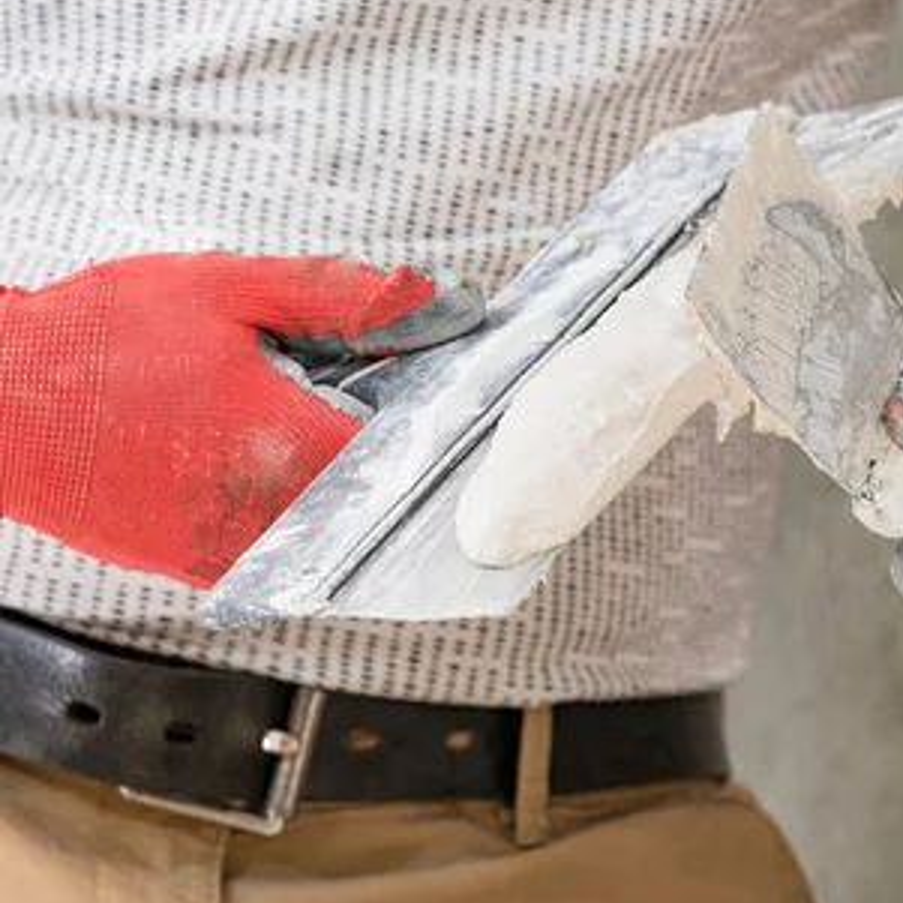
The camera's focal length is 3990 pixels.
Straight-line distance, pixel (x=652, y=196) to the plastering trowel at (x=532, y=322): 0.05 m.
The camera sees the plastering trowel at (x=532, y=322) at a depth of 1.08 m.
From the lens, pixel (x=682, y=871) is about 1.37 m away.
As far as I can tell, the belt buckle is 1.29 m from the camera.
